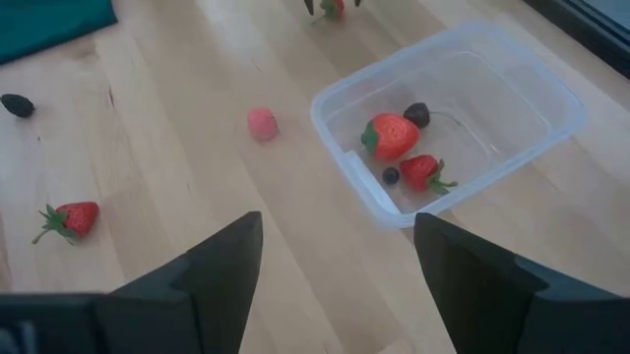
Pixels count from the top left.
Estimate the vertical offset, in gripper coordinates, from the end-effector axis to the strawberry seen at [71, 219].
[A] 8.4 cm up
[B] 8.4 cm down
[B] 8.4 cm down
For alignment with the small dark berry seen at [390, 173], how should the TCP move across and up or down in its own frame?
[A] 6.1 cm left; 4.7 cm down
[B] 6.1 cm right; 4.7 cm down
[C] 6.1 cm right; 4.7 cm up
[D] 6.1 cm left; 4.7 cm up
[B] 6.1 cm right; 4.7 cm down
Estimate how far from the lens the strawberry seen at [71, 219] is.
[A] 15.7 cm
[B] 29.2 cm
[B] 29.2 cm
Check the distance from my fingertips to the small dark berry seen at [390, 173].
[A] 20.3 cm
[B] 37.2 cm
[A] 20.3 cm
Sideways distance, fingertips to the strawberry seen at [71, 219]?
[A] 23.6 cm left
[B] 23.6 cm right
[A] 23.6 cm left
